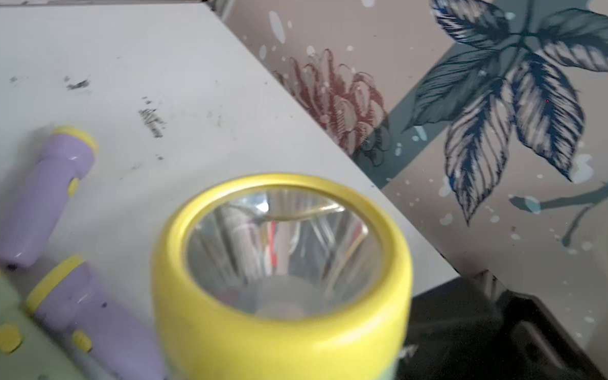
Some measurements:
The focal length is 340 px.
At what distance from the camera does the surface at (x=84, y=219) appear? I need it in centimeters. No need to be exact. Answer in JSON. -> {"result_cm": 31}
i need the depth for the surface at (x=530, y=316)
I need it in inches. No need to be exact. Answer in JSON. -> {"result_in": 6}
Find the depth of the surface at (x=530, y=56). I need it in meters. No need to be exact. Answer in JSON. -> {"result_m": 0.49}
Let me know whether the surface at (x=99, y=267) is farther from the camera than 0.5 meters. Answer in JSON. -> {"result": false}
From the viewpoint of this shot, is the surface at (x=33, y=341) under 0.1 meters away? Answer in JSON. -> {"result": false}
